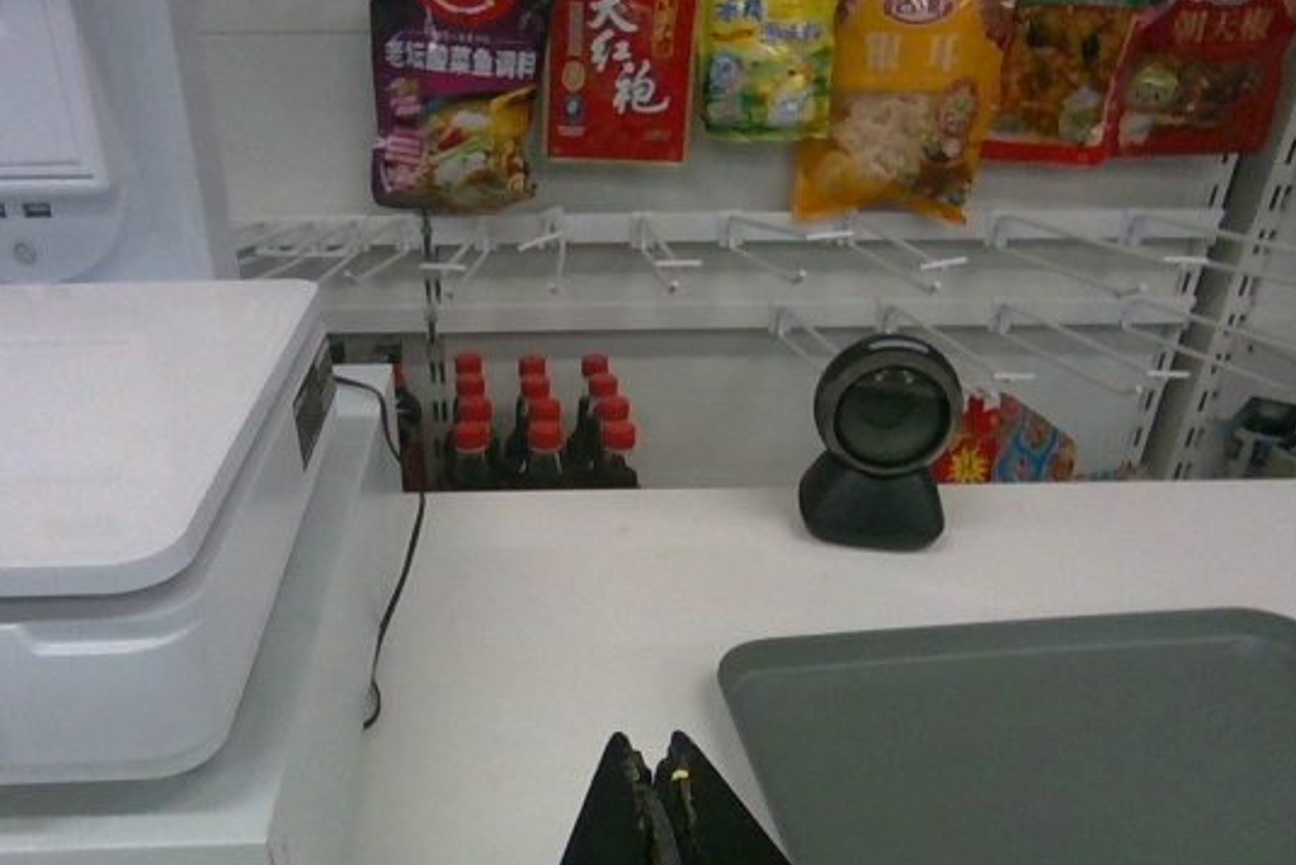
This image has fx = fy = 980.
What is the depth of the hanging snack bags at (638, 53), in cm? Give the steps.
True size ~ 13.7 cm
Opposite edges: (548, 48), (690, 57)
Size in pixels = sqrt((690 - 548)**2 + (57 - 48)**2) = 142 px
Depth = focal length * true size / size in pixels = 980 * 13.7 / 142 = 94.5 cm
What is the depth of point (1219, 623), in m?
0.55
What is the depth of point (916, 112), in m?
0.96
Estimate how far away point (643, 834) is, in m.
0.08
